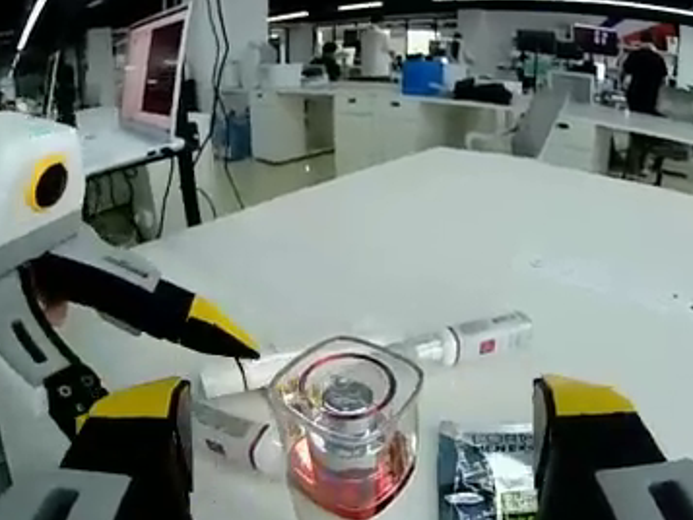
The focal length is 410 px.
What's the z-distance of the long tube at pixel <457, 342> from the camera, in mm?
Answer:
Approximately 342 millimetres.
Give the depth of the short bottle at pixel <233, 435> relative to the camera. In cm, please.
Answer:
The depth is 25.4 centimetres.
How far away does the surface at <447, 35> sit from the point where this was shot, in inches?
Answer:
Roughly 186.7 inches from the viewpoint.
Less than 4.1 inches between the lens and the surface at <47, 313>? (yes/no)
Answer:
no
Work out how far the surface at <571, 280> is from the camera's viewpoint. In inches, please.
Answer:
Around 18.3 inches.
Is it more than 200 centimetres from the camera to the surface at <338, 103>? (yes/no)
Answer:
yes
